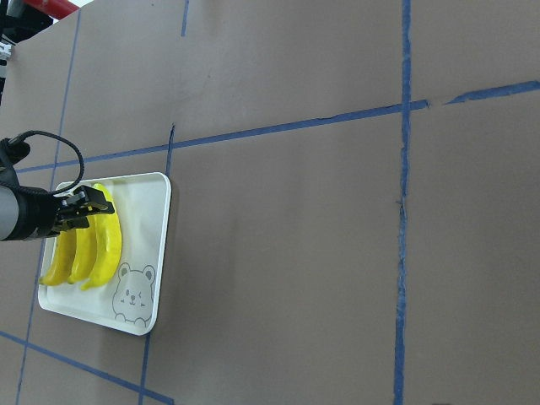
From the viewpoint of this photo, pixel x=524, y=363 is 13.4 inches away.
Measured in 3D, the distance from pixel x=76, y=323 to pixel x=158, y=364 is 9.7 inches.
Pixel x=158, y=364 sits deeper in the scene than pixel x=270, y=267, by 3.5 inches.
A straight line from pixel x=67, y=110 to pixel x=270, y=267 would be 27.0 inches long.
